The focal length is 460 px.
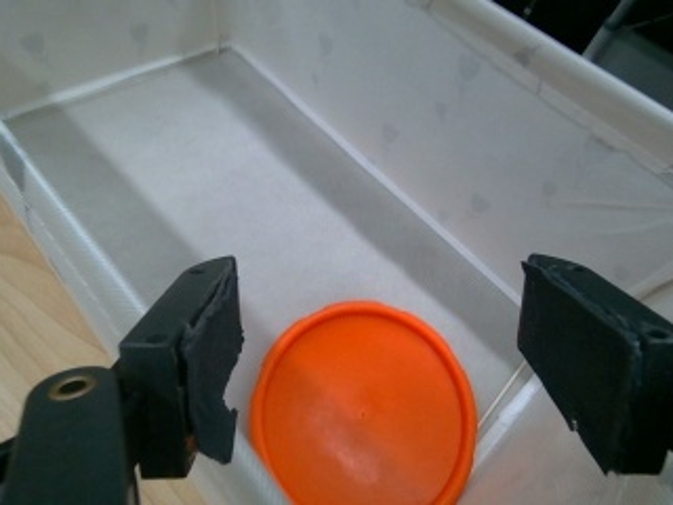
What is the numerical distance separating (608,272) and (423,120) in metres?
0.178

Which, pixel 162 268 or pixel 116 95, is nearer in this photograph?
pixel 162 268

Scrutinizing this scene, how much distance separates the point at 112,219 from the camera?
36.3cm

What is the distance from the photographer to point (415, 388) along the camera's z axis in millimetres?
323

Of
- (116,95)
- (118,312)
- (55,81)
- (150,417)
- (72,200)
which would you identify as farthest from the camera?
(116,95)

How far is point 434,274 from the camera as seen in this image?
0.384 metres

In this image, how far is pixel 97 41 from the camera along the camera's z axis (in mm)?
404

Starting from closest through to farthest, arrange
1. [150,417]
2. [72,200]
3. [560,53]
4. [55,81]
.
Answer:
[150,417] < [560,53] < [72,200] < [55,81]

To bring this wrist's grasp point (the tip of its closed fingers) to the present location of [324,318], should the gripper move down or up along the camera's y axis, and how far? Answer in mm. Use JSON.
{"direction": "down", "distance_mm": 42}

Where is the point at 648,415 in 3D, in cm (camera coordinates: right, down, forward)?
(4.8, 2.5, 7.0)

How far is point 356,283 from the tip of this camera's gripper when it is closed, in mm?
256

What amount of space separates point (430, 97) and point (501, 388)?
227 millimetres

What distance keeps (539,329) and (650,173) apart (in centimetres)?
23.4

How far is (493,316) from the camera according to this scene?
371 millimetres

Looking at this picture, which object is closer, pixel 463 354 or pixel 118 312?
pixel 118 312

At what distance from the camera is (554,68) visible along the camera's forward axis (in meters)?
0.271

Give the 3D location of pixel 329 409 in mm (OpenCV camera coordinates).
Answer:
(-5, 106, 308)

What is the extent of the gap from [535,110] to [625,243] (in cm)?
10.6

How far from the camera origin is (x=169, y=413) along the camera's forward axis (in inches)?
2.75

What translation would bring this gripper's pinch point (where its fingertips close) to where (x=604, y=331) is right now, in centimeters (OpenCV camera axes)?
(3.4, 0.6, -3.9)

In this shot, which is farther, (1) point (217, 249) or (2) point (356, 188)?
(2) point (356, 188)

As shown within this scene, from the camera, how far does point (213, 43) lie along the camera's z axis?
1.597 ft

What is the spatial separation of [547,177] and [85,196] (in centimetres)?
35.4

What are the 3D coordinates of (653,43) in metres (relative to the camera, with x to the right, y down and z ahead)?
(0.917, -0.607, 1.302)

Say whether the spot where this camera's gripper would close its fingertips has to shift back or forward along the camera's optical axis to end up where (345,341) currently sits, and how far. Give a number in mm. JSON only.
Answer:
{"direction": "forward", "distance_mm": 219}

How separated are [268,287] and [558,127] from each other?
0.761ft

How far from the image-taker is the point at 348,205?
40.9 centimetres
